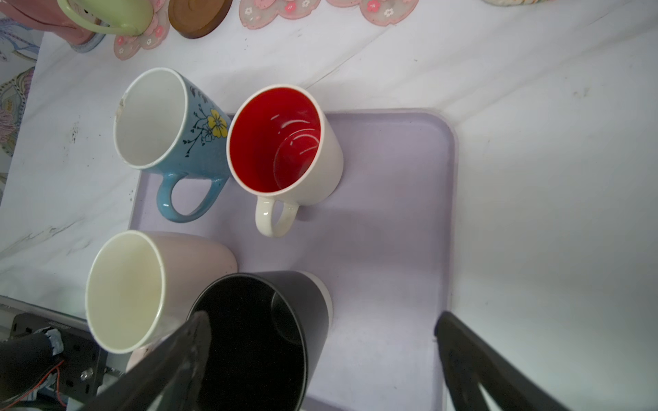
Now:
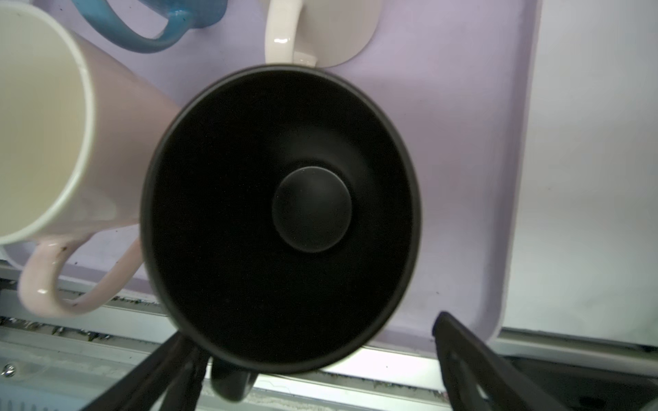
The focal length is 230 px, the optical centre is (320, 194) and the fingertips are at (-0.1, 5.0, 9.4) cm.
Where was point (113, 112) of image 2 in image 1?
[176, 271]
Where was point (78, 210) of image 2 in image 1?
[158, 329]
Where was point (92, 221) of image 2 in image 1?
[163, 331]
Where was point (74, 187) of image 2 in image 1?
[159, 316]
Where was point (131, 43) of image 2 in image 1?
[183, 220]
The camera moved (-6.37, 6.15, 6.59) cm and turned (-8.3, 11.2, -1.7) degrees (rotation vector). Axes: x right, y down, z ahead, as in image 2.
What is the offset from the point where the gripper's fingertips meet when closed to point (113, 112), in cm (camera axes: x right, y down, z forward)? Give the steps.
In image 1: (176, 271)
Lens distortion: small, but non-square pixels can throw off triangulation
Depth ~ 8.6 cm
Right of the camera ~ -7.7 cm
Down from the camera ~ -2.8 cm
From the fingertips = (right, down, depth) - fingertips = (-7.7, -2.8, 8.6) - (-0.1, 5.0, 9.4) = (-7.6, -7.8, -0.8) cm
Between the fingers? no
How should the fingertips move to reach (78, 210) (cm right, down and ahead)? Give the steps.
In image 1: (158, 329)
Lens distortion: small, but non-square pixels can throw off triangulation
Depth ~ 8.3 cm
Right of the camera = (x - centre x) * depth / focal length = (78 - 320) * 8.3 / 230 = -8.7 cm
Down from the camera = (y - centre y) * depth / focal length = (210 - 194) * 8.3 / 230 = 0.6 cm
From the fingertips = (right, down, depth) - fingertips = (-8.7, 0.6, 8.3) - (-0.1, 5.0, 9.4) = (-8.6, -4.4, -1.1) cm
Between the fingers? no
